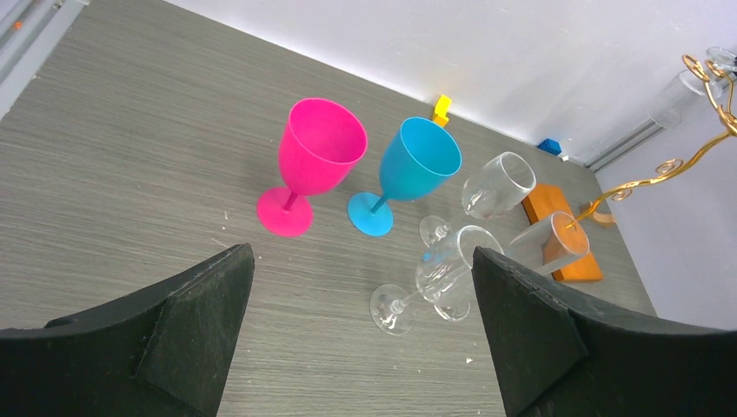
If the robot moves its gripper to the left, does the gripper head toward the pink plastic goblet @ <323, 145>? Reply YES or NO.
YES
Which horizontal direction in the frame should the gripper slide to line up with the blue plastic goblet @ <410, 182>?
Right
